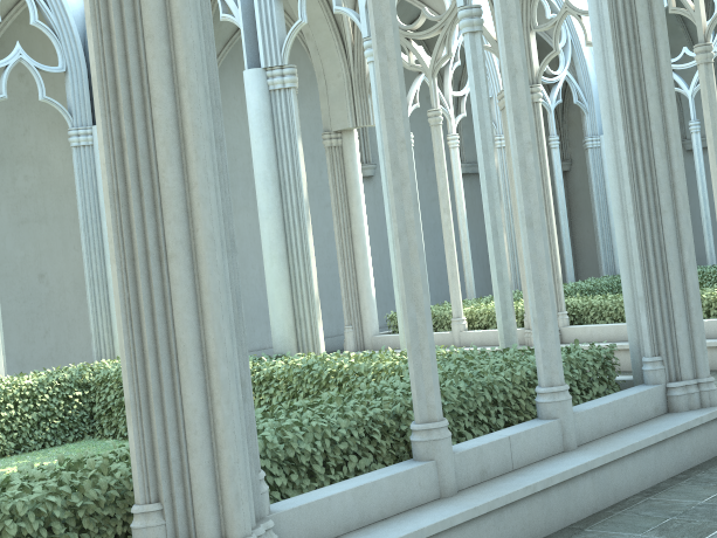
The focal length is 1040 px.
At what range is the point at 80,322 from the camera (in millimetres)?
18725

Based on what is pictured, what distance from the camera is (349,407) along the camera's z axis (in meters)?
6.72

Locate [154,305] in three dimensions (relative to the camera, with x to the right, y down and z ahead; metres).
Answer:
(-0.95, 0.17, 4.94)

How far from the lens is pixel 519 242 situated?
14.9 m

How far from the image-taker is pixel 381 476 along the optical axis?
19.5 feet

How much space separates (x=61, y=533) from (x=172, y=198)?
169 cm

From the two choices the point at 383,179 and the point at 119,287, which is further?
the point at 383,179

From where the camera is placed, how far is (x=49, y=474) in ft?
17.8

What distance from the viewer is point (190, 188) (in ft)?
16.3

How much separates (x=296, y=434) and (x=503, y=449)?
1435 millimetres

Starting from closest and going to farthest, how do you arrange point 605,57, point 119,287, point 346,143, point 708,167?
point 119,287 < point 605,57 < point 346,143 < point 708,167

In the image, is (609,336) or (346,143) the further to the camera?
(346,143)

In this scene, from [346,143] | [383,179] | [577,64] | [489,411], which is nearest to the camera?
[489,411]

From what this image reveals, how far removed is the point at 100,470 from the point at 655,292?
15.0 feet

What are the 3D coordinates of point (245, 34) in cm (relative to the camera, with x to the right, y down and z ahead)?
(-127, -263, 1163)

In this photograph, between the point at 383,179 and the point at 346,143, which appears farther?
the point at 346,143

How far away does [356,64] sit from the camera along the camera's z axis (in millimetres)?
17075

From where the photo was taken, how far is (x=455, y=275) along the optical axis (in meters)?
16.0

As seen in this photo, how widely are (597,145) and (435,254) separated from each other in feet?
15.9

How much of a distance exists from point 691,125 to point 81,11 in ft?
43.3

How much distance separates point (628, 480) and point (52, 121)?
14.2 metres

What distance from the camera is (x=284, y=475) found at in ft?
19.7

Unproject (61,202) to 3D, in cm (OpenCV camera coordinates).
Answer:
(-522, -117, 1862)
